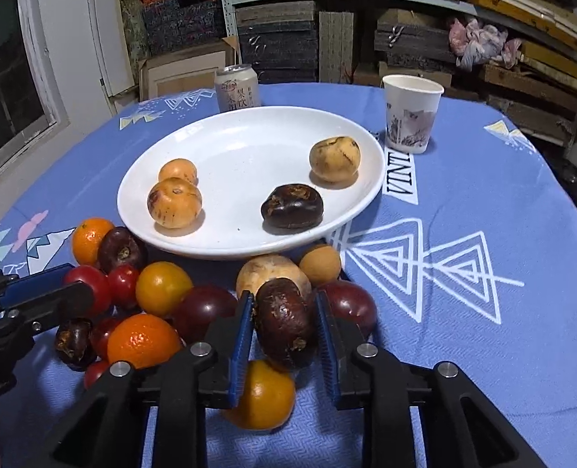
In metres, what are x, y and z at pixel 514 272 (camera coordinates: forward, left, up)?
(0.160, -0.181, -0.031)

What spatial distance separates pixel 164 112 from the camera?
495 mm

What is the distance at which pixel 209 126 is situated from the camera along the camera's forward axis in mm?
321

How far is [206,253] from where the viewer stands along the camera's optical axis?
156 mm

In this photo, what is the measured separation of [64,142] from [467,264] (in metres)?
1.57

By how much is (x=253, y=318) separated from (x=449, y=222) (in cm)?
18.5

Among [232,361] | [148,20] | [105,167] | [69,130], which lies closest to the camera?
[232,361]

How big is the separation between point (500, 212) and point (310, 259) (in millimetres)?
204

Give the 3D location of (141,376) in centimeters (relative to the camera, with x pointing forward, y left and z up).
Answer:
(6.7, 4.6, -4.5)

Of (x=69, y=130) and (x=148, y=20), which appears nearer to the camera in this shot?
(x=69, y=130)

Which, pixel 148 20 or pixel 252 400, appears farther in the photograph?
pixel 148 20

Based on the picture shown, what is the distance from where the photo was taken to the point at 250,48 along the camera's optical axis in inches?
44.13

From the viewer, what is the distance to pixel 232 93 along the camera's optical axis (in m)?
0.34

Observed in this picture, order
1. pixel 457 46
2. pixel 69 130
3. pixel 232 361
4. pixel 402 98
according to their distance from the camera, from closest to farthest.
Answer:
pixel 232 361
pixel 402 98
pixel 457 46
pixel 69 130

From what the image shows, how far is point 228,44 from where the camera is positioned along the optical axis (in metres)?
1.05

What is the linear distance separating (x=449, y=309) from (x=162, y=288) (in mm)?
182

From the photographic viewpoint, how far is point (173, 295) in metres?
0.15

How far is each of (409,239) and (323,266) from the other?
0.08 m

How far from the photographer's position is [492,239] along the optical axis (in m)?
0.19

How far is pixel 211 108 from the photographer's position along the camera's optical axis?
1.494 ft

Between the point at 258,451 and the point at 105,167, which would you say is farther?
the point at 105,167

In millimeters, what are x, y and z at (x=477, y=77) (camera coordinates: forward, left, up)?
(846, -856, 700)

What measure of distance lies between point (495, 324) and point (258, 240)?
182mm
